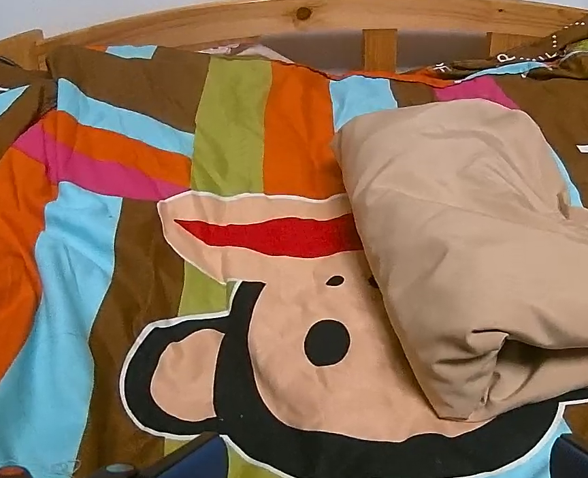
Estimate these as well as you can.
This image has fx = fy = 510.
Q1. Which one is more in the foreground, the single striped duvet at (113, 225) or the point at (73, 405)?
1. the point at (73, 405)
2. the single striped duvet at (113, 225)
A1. 1. the point at (73, 405)

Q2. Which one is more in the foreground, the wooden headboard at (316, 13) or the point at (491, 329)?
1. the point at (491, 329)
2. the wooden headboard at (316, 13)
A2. 1. the point at (491, 329)

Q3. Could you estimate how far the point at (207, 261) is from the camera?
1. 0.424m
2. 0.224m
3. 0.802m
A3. 1. 0.424m

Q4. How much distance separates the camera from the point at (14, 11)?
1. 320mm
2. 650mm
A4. 2. 650mm

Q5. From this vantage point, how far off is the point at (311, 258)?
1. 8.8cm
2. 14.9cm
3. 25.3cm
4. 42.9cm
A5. 4. 42.9cm

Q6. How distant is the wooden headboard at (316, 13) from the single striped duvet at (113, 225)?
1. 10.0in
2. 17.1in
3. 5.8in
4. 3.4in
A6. 2. 17.1in

